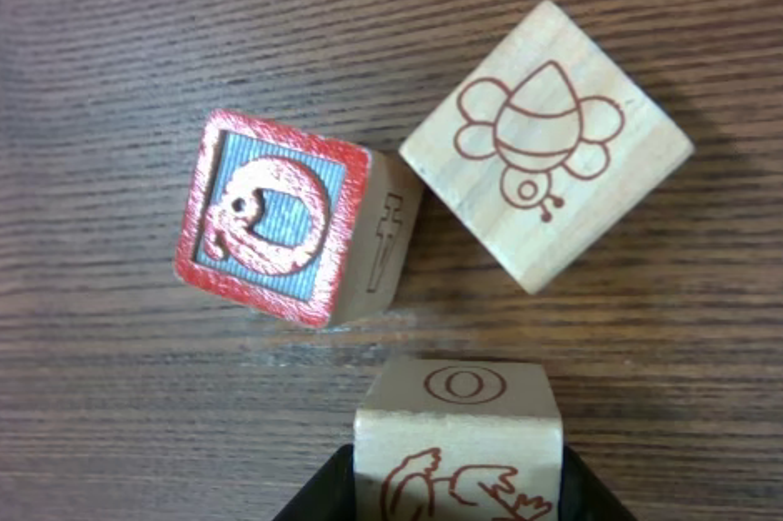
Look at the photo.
Best lateral move for the gripper to line up with the pale wooden cube seen at (548, 143): right.
Direction to move the gripper sideways, toward the pretzel block seen at (304, 202): left.
